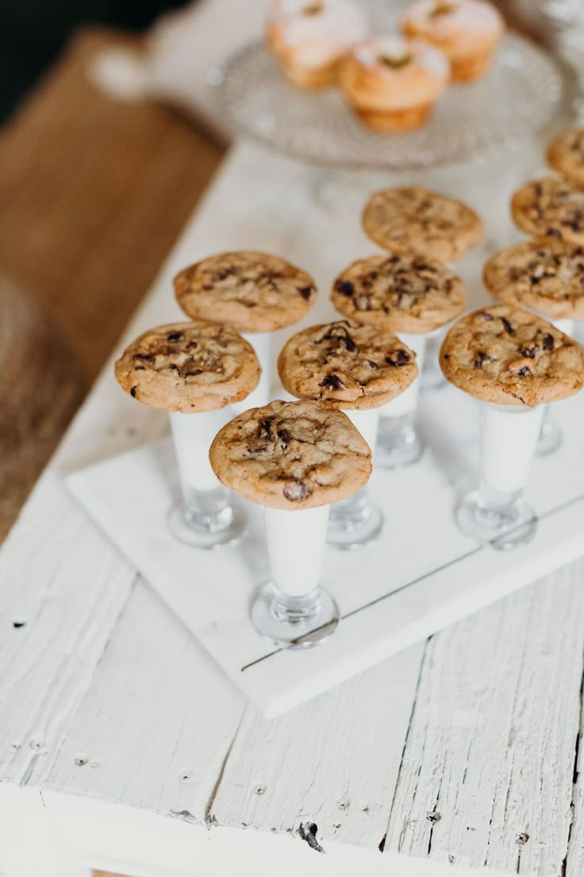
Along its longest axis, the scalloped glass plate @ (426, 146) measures 255 millimeters.
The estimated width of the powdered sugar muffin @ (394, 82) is 71 millimeters.
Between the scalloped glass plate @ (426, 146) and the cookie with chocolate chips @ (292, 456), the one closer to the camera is the cookie with chocolate chips.
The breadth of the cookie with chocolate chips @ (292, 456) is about 80 millimeters.
